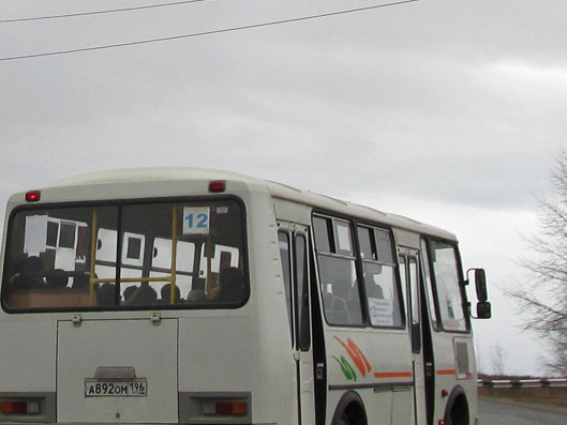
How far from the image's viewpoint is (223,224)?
1003cm

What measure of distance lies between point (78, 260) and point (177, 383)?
142 cm

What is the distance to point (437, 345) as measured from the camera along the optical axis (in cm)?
1406

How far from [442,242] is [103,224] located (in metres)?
5.83

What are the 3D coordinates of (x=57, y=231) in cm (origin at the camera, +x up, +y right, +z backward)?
(-17, -194, -1057)

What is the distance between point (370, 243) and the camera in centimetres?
1252

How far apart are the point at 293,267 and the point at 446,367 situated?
4.43 metres

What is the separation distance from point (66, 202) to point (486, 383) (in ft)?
150

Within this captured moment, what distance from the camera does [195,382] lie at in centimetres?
978

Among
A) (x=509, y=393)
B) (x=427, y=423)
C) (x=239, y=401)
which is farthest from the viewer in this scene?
(x=509, y=393)

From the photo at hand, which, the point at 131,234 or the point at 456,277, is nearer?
the point at 131,234

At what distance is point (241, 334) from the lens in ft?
31.9

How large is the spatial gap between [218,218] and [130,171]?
3.45 ft

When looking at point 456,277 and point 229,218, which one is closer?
point 229,218

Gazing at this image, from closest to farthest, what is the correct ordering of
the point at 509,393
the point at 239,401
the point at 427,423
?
the point at 239,401, the point at 427,423, the point at 509,393

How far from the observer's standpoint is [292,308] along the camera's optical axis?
10293mm

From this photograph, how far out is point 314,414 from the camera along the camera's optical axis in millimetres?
10489

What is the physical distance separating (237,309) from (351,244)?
246 cm

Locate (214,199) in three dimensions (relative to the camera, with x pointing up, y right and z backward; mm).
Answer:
(104, -560, -10096)

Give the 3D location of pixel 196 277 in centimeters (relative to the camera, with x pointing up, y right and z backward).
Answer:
(-53, -70, -997)

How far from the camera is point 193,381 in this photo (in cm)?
979

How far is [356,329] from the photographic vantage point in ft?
38.2
